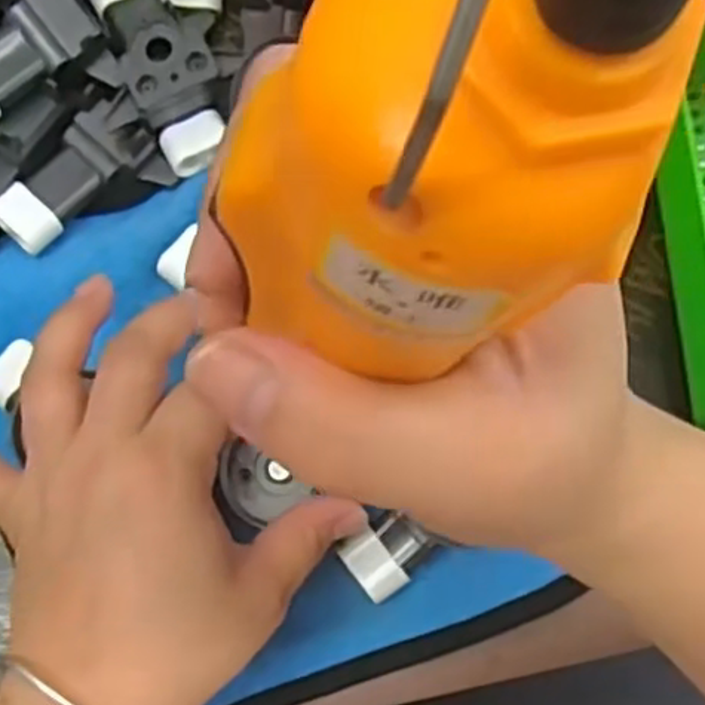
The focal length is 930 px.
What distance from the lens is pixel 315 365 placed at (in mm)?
140

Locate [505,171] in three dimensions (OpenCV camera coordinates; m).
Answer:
(0.012, -0.015, 0.083)

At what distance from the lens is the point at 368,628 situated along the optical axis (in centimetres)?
32.3

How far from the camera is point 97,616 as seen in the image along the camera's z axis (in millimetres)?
244

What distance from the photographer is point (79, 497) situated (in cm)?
25.7

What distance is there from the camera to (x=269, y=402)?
0.461 ft

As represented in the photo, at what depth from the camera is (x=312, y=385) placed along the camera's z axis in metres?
0.139

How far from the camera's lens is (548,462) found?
0.157 meters

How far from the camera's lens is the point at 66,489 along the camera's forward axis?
260mm

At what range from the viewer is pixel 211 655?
0.827 feet
